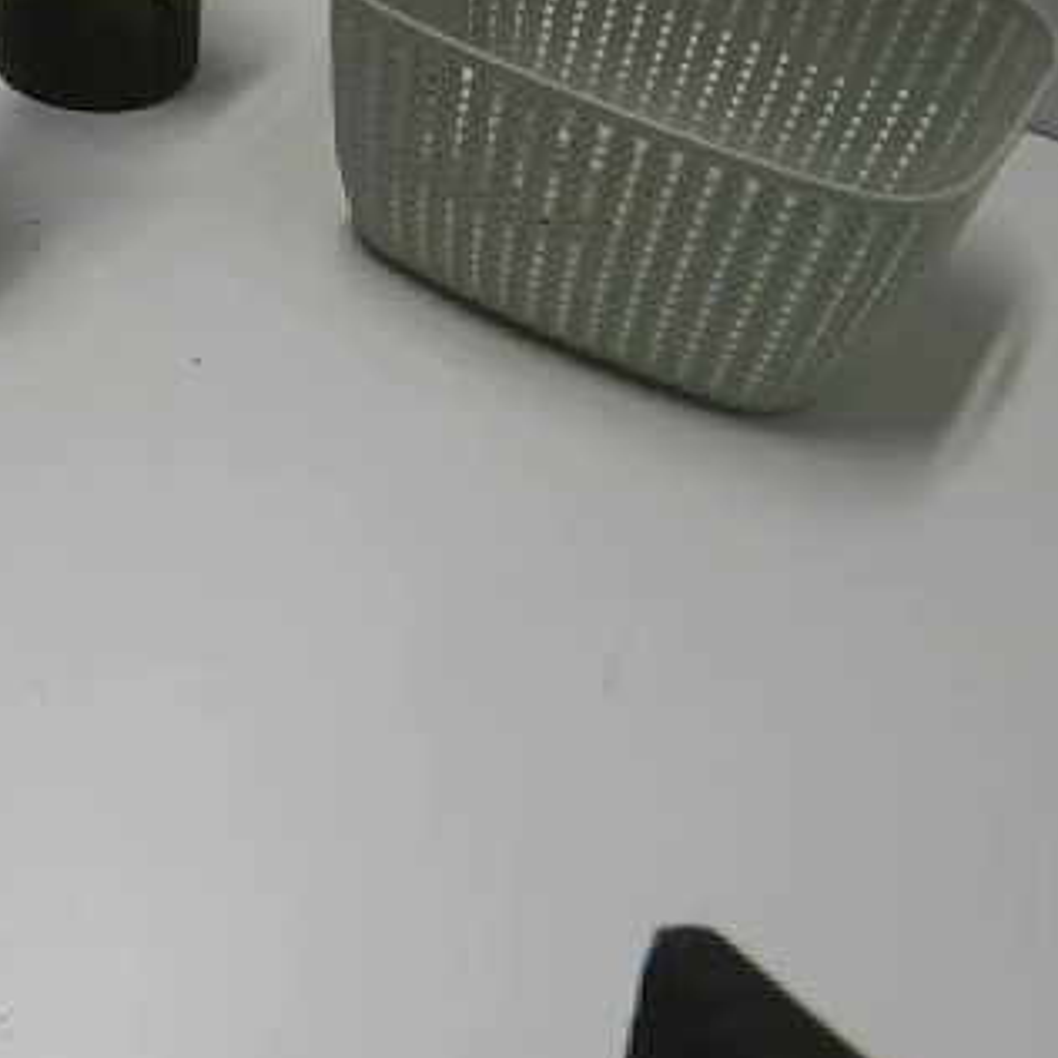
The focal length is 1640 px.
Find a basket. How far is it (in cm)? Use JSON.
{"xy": [684, 169], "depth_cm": 45.4}
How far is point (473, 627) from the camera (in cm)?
45.4
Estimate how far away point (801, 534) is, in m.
0.49
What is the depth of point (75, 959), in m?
0.38
